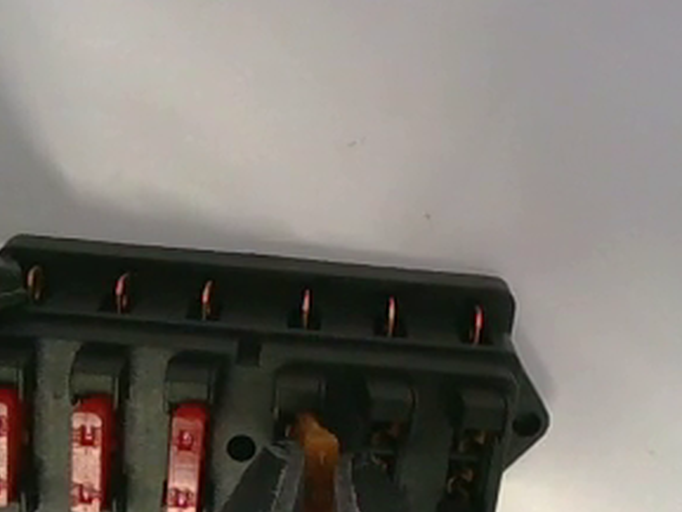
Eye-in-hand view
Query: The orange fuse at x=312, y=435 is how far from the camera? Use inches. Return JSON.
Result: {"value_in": 5.8}
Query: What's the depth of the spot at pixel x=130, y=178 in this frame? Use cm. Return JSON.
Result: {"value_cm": 17.0}
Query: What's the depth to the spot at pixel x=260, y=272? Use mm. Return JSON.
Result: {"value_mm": 165}
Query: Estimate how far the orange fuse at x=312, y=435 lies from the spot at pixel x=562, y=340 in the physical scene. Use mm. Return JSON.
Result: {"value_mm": 58}
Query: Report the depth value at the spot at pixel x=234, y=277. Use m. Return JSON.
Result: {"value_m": 0.165}
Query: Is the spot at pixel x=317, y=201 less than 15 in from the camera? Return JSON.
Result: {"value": true}
